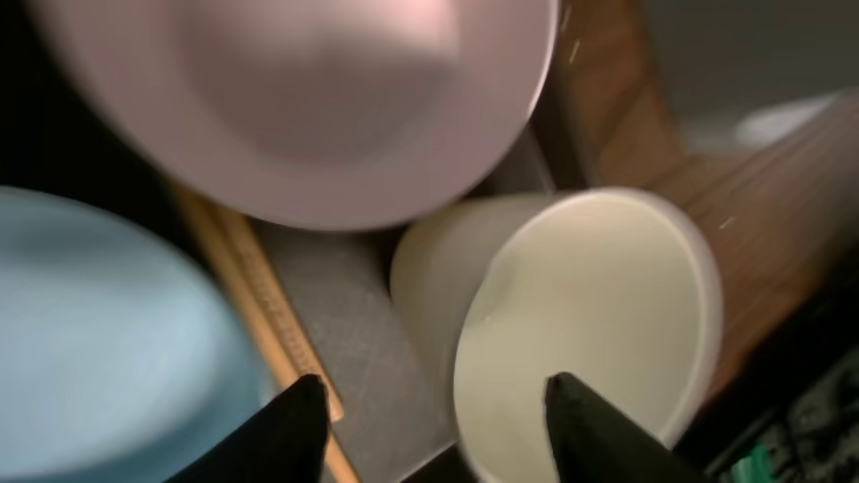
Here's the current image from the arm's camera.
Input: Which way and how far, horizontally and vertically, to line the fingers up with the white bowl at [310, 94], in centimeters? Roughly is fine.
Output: left by 4 / up by 5
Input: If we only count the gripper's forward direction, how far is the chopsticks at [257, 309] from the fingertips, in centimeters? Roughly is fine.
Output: 6
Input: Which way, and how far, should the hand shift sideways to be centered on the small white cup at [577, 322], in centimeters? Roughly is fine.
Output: right by 5
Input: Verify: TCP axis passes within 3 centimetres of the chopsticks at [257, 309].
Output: No.
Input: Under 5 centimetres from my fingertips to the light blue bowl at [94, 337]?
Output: No.
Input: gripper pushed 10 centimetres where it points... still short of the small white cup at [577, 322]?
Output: No.
